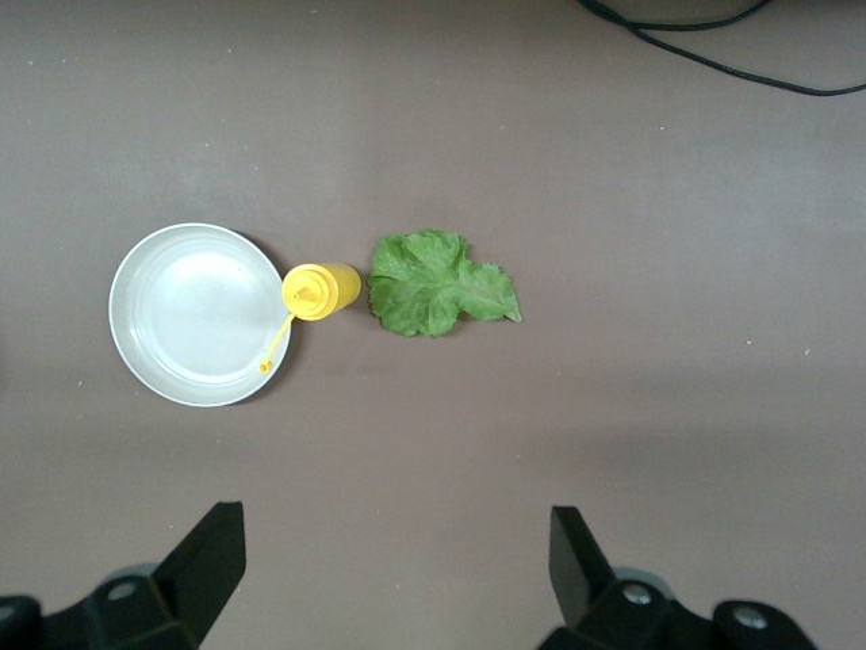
The lateral correction needed for the yellow squeeze bottle at (317, 290) is to the left.
Straight-line range from the fingertips to the green lettuce leaf: 16 inches.
Depth-wise, along the approach, the yellow squeeze bottle at (317, 290) lies in front of the fingers by 11 inches.
For pointing at the yellow squeeze bottle at (317, 290), the required shift in the wrist image is up.
